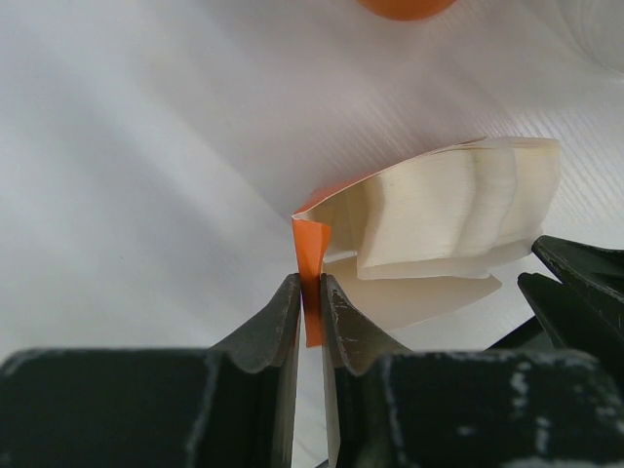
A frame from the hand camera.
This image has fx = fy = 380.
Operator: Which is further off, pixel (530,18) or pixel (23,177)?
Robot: Pixel (23,177)
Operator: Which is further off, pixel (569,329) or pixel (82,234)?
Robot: Pixel (82,234)
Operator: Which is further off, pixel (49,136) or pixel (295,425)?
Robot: Pixel (295,425)
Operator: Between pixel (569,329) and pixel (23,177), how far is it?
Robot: 35.1 cm
